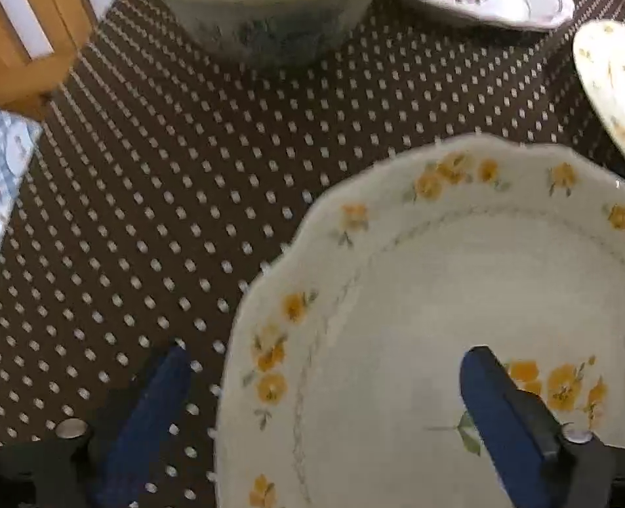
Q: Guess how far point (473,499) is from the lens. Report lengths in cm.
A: 11.6 centimetres.
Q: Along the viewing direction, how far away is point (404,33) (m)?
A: 0.231 metres.
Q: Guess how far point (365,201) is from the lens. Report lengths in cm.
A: 13.5 centimetres.
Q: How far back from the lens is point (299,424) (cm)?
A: 12.3 centimetres.
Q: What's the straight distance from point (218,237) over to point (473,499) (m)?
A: 0.146 metres.
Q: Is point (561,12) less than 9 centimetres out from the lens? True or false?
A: False.
